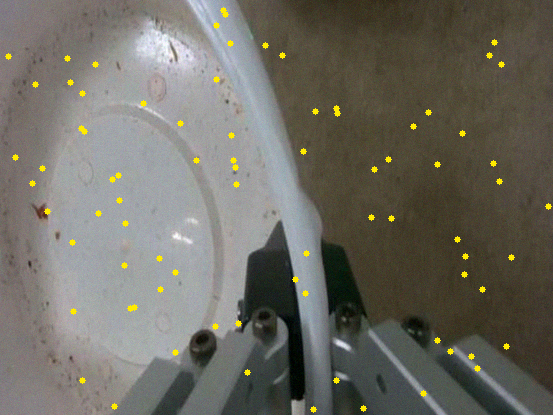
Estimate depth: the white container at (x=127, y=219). 0.180 metres
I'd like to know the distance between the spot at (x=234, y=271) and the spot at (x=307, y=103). 0.668 metres
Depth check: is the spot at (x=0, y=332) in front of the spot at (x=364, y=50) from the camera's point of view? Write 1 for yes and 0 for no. 1
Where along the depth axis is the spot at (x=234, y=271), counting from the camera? 0.173 metres
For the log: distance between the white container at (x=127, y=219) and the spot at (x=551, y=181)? 0.769 metres
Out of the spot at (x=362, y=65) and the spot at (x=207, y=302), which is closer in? the spot at (x=207, y=302)
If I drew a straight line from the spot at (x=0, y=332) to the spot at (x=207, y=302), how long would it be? 0.125 metres
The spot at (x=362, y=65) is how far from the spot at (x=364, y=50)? 0.023 metres
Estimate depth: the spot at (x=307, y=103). 0.797 metres
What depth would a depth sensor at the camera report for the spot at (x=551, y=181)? 0.636 metres
